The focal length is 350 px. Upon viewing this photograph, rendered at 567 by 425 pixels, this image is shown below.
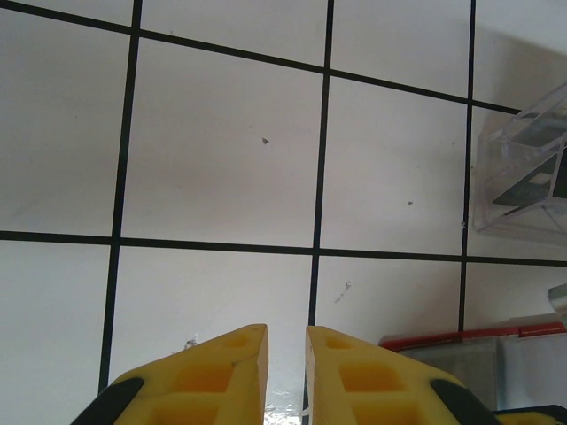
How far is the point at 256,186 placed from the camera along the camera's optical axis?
181 millimetres

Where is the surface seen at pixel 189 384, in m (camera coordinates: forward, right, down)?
(0.070, -0.019, 0.034)

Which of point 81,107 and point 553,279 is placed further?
point 553,279

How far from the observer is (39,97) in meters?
0.154

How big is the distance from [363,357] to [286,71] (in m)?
0.158

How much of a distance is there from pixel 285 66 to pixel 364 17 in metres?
0.060

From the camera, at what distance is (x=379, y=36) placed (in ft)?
0.673

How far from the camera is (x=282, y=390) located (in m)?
0.182

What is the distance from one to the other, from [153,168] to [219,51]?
0.225ft

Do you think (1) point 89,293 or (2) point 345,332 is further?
(2) point 345,332

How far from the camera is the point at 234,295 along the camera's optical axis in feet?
0.578

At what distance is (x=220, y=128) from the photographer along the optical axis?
17.7 cm

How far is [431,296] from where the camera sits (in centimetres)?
21.0

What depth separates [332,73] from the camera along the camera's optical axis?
0.196m

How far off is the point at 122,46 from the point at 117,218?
82mm

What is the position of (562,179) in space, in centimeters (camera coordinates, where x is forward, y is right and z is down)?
(18.1, 14.6, -1.8)

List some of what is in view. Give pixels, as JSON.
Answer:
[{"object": "clear plastic tray", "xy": [498, 151]}]
